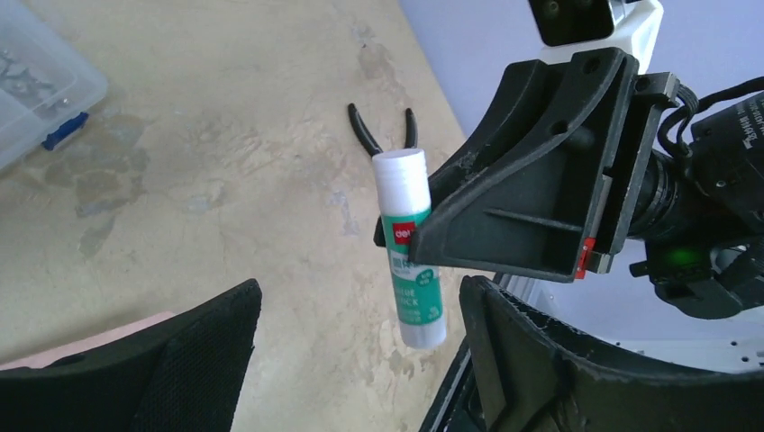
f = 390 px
Prompt: So is the white glue stick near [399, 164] left of the fingers, or right of them?
Response: Right, no doubt.

Prompt: how far forward must the claw go to be level with the white glue stick
No need to be exact.
Response: 26 millimeters.

